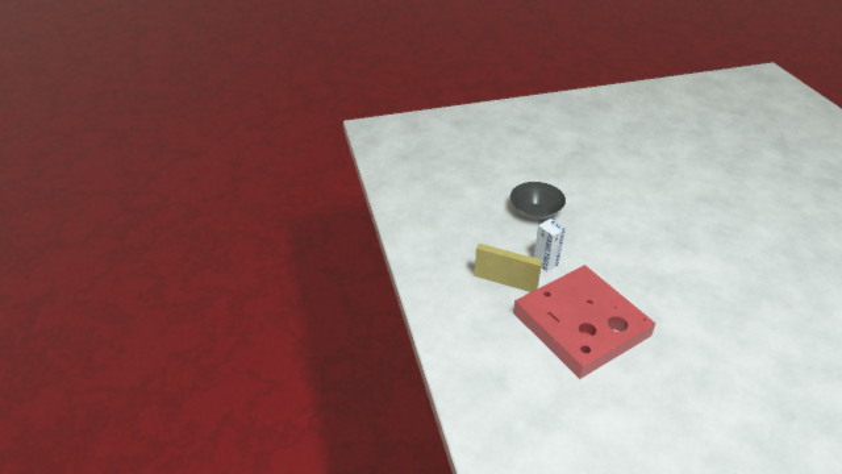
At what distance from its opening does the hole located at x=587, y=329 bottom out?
roughly 0.8 inches
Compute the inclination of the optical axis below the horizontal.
roughly 41 deg
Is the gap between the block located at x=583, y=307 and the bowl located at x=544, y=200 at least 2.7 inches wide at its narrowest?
yes
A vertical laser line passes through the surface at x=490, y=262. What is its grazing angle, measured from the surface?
roughly 0 deg
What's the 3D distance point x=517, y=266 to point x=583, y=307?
roughly 4.4 inches
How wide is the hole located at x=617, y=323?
roughly 1.1 inches
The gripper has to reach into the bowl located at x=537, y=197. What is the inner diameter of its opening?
roughly 3.7 inches
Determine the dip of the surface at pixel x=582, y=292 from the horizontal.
roughly 0 deg
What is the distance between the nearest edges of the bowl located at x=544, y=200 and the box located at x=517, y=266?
roughly 5.2 inches
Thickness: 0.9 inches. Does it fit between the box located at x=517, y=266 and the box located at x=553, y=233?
yes
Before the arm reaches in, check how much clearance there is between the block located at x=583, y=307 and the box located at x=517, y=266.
roughly 0.5 inches
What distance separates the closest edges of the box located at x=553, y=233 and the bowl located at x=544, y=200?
roughly 2.5 inches
